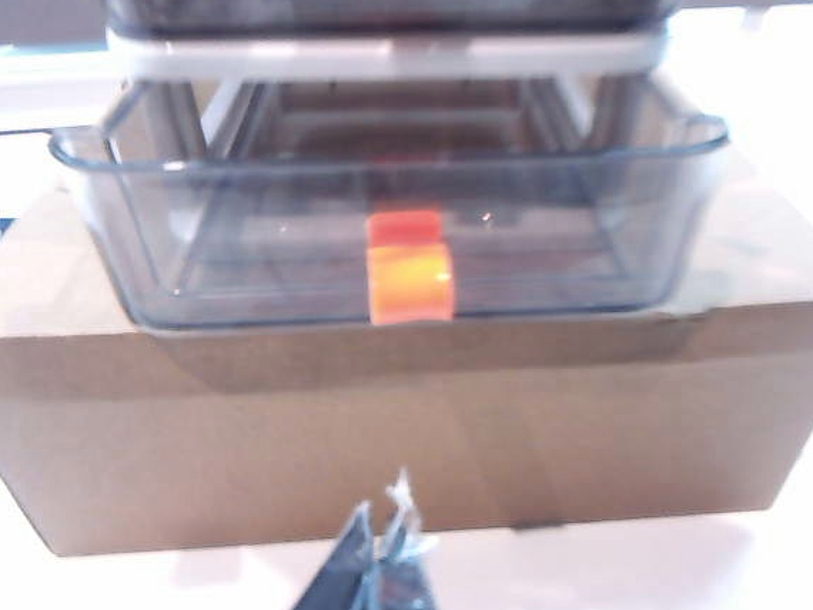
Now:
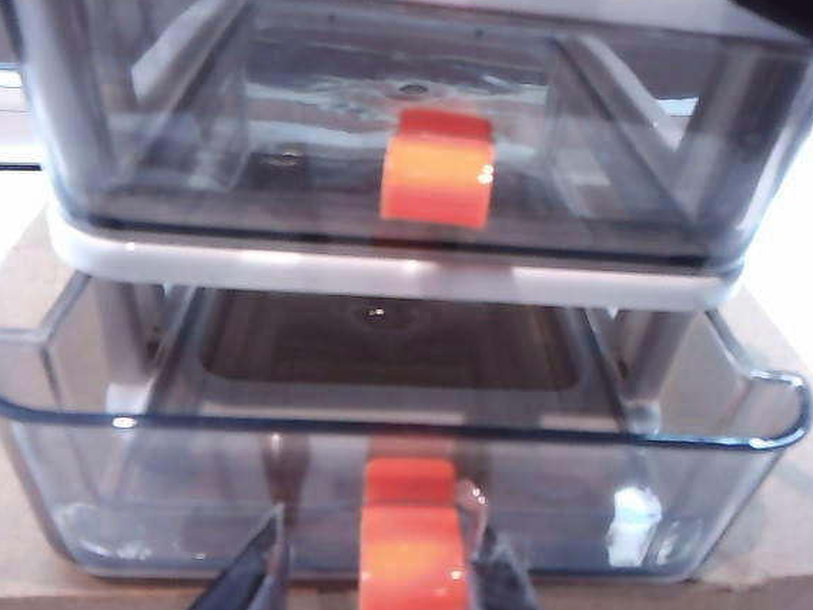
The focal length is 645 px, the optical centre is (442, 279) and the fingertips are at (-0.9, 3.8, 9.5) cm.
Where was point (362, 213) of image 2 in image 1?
out of view
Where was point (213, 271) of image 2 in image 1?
[231, 66]
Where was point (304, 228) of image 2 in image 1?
[295, 19]
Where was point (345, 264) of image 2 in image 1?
[332, 50]
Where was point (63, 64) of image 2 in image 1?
out of view
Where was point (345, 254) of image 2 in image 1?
[331, 40]
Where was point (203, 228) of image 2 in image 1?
[220, 30]
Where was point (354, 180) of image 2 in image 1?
out of view
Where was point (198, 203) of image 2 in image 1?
[215, 6]
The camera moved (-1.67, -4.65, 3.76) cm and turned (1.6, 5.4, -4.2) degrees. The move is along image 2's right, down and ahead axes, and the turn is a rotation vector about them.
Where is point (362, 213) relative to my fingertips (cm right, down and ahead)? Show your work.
In image 1: out of view, so can't triangulate
Depth by eye ≈ 10.5 cm
Right of the camera = (x - centre x) * depth / focal length = (362 - 442) * 10.5 / 645 = -1.3 cm
Down from the camera = (y - centre y) * depth / focal length = (213 - 279) * 10.5 / 645 = -1.1 cm
From the fingertips = (right, down, depth) - fingertips = (-1.3, -1.1, 10.5) - (-0.9, 3.8, 9.5) = (-0.4, -4.9, 1.0) cm
Between the fingers? no
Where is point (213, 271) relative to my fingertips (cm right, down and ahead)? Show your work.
In image 1: (231, 66)
Lens distortion: small
With the camera's turn undone = (231, 66) rotated by (-1.6, -5.4, 4.2) degrees = (180, 61)
Parallax in y = 61 - 271 = -210 px
Pixels from centre = 61 - 279 = -218 px
Depth = (focal length * move down - pixels from centre * move ahead) / parallax = (645 * (-4.65) - (-218) * 3.76) / (-210) = (-2999.25 - (-819.68)) / (-210) = -2179.57 / (-210) = 10.4 cm
Right of the camera = (x - centre x) * depth / focal length = (213 - 442) * 10.4 / 645 = -3.7 cm
Down from the camera = (y - centre y) * depth / focal length = (271 - 279) * 10.4 / 645 = -0.1 cm
From the fingertips = (right, down, depth) - fingertips = (-3.7, -0.1, 10.4) - (-0.9, 3.8, 9.5) = (-2.8, -3.9, 0.9) cm
Between the fingers? no
